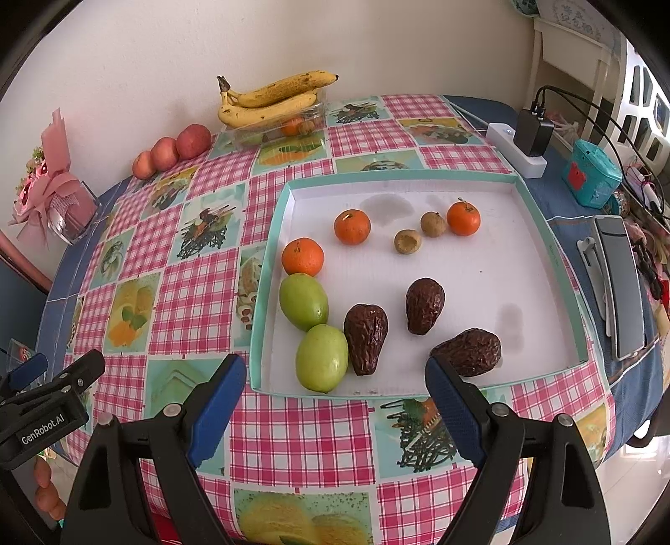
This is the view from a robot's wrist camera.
Estimate the dark wrinkled brown fruit at 366,322's real width, not how big it looks in the image. Answer in centimetres. Round it. Say it as you would aloud. three centimetres
The dark wrinkled brown fruit at 366,322, length end to end in centimetres? Round it. Say it as you would aloud. five centimetres
Let me know the depth of the white teal-rimmed tray. Answer in centimetres. Round it. Say it as you would aloud. twenty-one centimetres
Give the depth of the charger at 529,131 relative to the camera. Answer in centimetres. Round it. Say it as you would aloud. twenty-three centimetres
How far back from the lens is the dark wrinkled brown fruit at 366,322 in centimetres? Round it. Say it as you would aloud. nineteen centimetres
